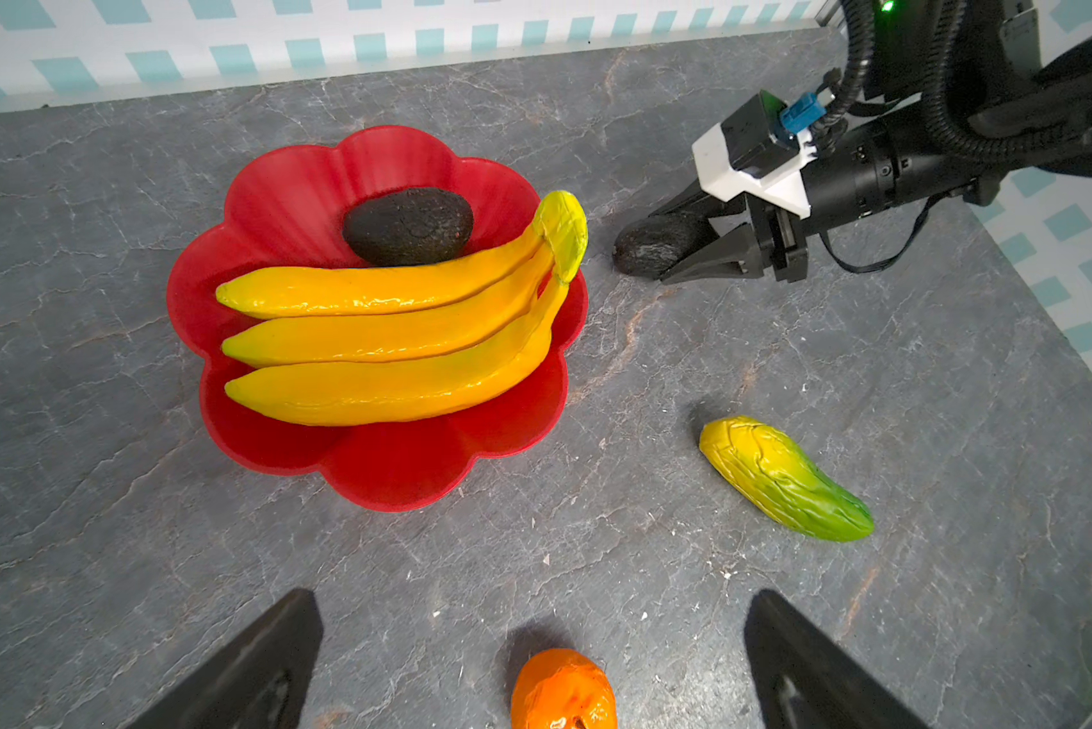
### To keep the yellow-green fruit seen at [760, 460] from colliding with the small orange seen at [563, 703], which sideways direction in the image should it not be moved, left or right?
Left.

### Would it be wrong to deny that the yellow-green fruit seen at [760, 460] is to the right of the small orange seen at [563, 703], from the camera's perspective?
Yes.

